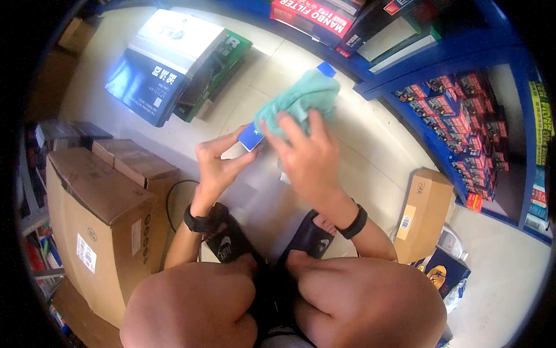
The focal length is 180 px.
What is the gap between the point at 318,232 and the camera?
1.668 feet

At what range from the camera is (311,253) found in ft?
1.660

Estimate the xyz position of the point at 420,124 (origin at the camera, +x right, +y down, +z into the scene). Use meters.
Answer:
(0.446, -0.190, 0.455)

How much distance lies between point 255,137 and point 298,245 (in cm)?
38.3

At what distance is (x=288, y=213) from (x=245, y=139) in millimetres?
307

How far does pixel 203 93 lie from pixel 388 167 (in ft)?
2.050

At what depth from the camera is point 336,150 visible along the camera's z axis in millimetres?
239

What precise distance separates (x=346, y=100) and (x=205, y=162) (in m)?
0.473

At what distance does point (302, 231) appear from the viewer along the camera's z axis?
0.532m

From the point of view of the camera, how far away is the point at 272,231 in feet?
1.745

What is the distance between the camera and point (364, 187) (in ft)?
1.896

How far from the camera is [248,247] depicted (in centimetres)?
52.9

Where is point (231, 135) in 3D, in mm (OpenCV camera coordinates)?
(-89, -71, 264)

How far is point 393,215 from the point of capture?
60.1 centimetres

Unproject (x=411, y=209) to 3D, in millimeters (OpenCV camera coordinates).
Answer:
(463, 105, 543)

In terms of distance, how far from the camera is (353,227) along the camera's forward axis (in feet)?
0.983
